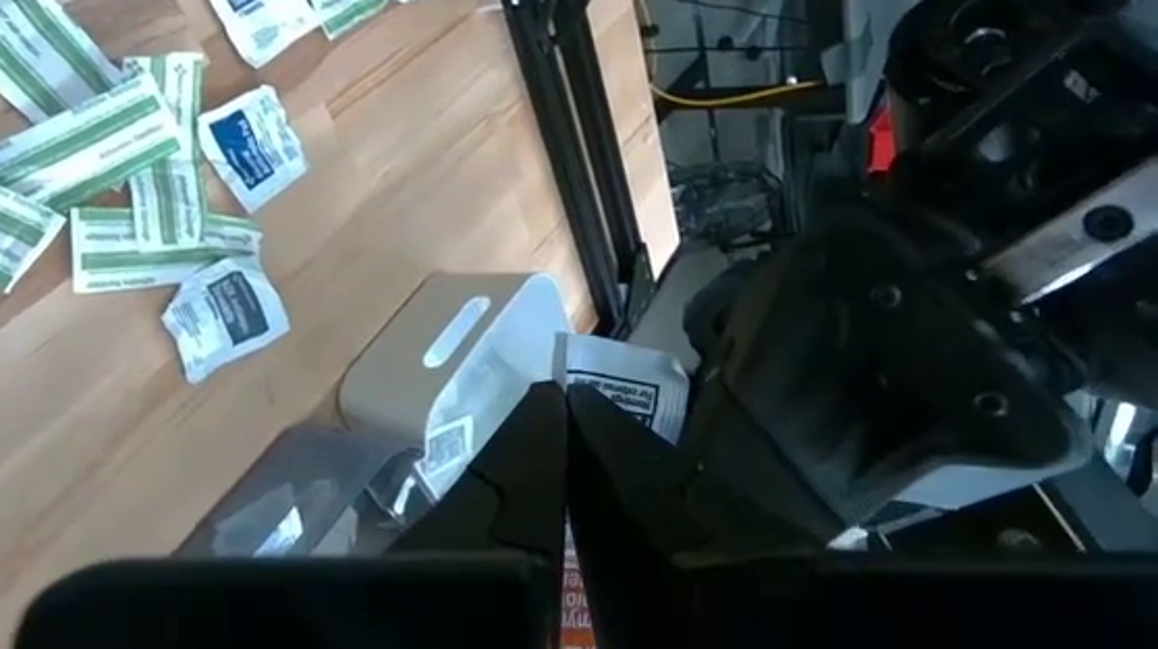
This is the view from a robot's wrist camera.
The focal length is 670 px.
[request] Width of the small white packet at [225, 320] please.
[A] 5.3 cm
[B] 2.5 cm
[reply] A
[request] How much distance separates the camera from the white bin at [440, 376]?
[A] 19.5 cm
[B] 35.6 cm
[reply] B
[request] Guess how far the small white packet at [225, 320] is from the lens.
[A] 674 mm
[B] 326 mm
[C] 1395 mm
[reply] B
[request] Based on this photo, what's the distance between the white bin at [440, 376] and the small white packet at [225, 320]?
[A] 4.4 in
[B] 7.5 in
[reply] A
